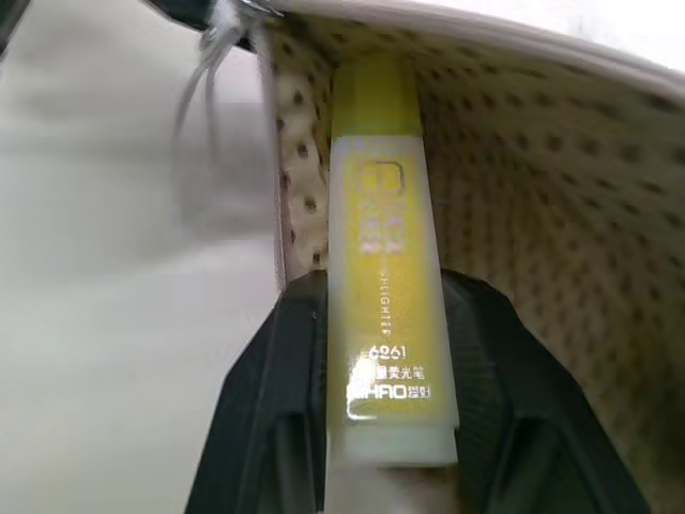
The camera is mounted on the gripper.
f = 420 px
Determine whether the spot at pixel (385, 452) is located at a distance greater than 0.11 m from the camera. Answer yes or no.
no

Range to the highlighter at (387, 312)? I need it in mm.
77 mm

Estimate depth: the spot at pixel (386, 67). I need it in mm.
98 mm

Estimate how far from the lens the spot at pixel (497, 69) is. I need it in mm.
71 mm

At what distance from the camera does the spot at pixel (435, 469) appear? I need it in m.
0.078 m

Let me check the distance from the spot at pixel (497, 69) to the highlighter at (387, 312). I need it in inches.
1.8 in

